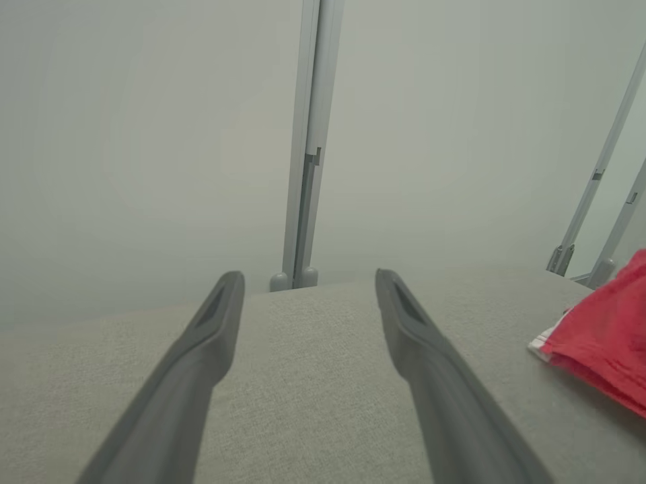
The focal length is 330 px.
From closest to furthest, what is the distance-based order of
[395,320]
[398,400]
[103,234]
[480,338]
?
[395,320] < [398,400] < [480,338] < [103,234]

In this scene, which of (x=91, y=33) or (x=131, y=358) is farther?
(x=91, y=33)

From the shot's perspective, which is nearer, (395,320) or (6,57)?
(395,320)

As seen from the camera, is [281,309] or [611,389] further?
[281,309]

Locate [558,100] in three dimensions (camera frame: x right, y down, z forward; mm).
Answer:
(624, -377, 887)

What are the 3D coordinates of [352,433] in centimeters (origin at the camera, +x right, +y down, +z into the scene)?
(2.0, 13.1, 21.9)

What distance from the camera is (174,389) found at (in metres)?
0.063

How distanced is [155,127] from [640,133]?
131.9 centimetres

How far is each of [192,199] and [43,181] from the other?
213 mm

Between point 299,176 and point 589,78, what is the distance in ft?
2.852

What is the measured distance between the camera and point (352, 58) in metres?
0.614

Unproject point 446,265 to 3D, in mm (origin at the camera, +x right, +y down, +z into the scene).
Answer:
(357, 68, 964)

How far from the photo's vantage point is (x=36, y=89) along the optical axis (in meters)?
0.428

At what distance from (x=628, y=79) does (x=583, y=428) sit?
1198mm

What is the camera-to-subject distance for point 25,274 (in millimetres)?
497

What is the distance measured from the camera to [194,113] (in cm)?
52.9

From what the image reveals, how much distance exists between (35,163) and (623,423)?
28.87 inches

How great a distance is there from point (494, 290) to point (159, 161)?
0.549 m

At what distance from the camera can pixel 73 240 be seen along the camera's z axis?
0.513 metres

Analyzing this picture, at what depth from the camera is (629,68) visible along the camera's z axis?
3.142 feet

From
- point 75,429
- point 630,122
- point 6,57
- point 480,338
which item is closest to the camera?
point 75,429

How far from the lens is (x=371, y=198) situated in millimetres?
758

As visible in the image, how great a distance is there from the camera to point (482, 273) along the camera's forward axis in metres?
0.535
